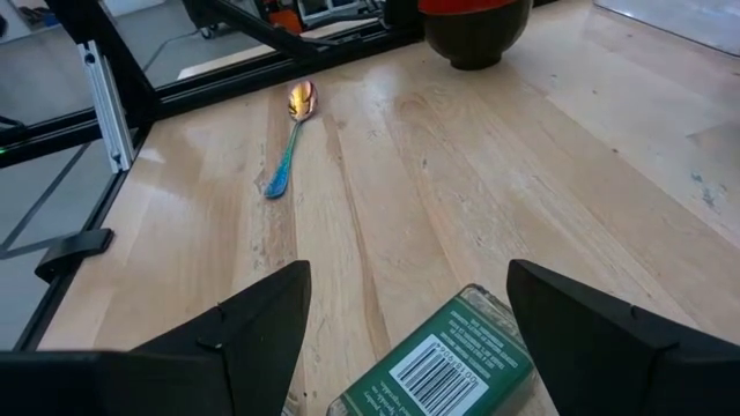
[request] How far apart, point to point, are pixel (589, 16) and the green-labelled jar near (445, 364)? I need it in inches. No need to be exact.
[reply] 18 inches
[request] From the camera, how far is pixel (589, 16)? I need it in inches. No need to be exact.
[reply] 17 inches
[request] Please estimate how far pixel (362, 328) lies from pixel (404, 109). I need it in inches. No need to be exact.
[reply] 9 inches
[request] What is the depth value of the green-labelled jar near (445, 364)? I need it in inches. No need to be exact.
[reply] 5 inches
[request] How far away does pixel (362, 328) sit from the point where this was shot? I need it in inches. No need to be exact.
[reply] 8 inches
